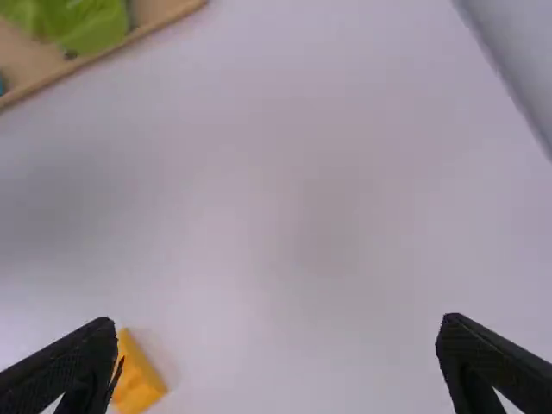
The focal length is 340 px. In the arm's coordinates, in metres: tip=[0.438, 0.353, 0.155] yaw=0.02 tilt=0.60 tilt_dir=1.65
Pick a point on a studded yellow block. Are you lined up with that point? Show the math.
Studded yellow block: at (141, 387)
Going straight down, the gripper lands at: (288, 285)
Error right in the image ≈ -0.115 m
Error up in the image ≈ -0.076 m
Image right, in the arm's axes = (cos(yaw), sin(yaw)) = (cos(0.02), sin(0.02)) = (1.000, 0.020)
Image up, in the arm's axes = (-sin(yaw), cos(yaw)) = (-0.020, 1.000)
Move = error right × image right + error up × image up = -0.115 × (1.000, 0.020) + (-0.076) × (-0.020, 1.000) = (-0.113, -0.078) m
New position = tip + move = (0.438, 0.353) + (-0.113, -0.078) = (0.325, 0.275) m
Length of the move = √((-0.113)² + (-0.078)²) = 0.137 m
Lined up (within 0.02 m)? 0.137 ≥ 0.02, so no
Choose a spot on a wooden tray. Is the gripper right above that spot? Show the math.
Wooden tray: at (31, 64)
Going straight down, the gripper lands at: (288, 285)
Error right in the image ≈ -0.234 m
Error up in the image ≈ 0.201 m
Image right, in the arm's axes = (cos(yaw), sin(yaw)) = (cos(0.02), sin(0.02)) = (1.000, 0.020)
Image up, in the arm's axes = (-sin(yaw), cos(yaw)) = (-0.020, 1.000)
Move = error right × image right + error up × image up = -0.234 × (1.000, 0.020) + 0.201 × (-0.020, 1.000) = (-0.238, 0.196) m
New position = tip + move = (0.438, 0.353) + (-0.238, 0.196) = (0.200, 0.549) m
Length of the move = √((-0.238)² + 0.196²) = 0.308 m
Lined up (within 0.02 m)? 0.308 ≥ 0.02, so no
